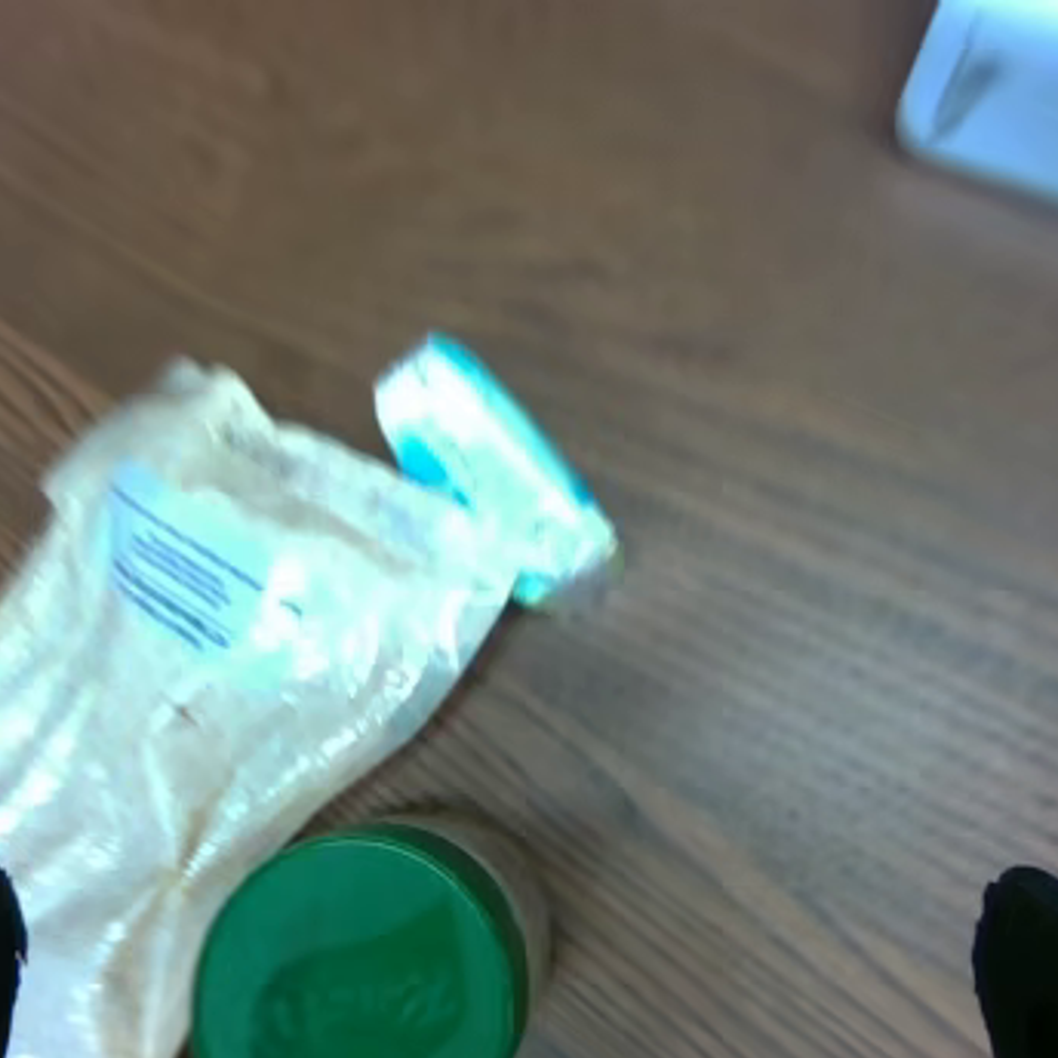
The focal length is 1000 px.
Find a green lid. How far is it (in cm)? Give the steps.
Pixel: (358, 1004)
Edge pixels: (201, 965), (527, 965)
Span in the image = 527 - 201 = 326 px
Actual span ≈ 6.5 cm
Depth = focal length * actual span / span in the image = 1000 * 6.5 / 326 = 19.9 cm
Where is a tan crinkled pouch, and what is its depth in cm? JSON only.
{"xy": [222, 644], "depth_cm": 25.6}
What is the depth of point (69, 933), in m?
0.263
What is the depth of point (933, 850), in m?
0.265
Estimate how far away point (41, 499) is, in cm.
31.7
